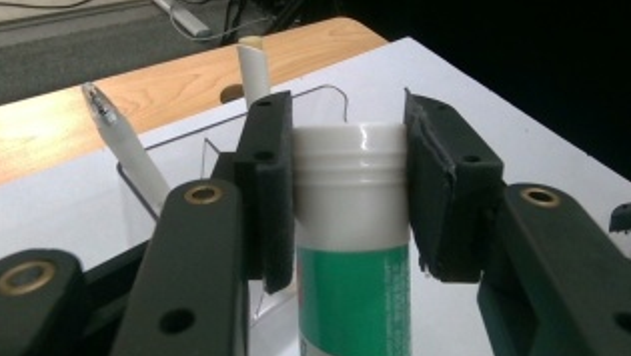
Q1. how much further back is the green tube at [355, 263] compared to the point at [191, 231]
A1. 2.9 centimetres

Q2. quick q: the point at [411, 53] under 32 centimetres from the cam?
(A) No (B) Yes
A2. A

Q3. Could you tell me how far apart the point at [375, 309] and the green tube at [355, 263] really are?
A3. 1.2 centimetres

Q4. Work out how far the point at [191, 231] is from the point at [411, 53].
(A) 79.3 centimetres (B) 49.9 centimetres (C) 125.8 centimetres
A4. B

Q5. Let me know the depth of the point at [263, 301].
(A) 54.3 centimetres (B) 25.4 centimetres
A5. B

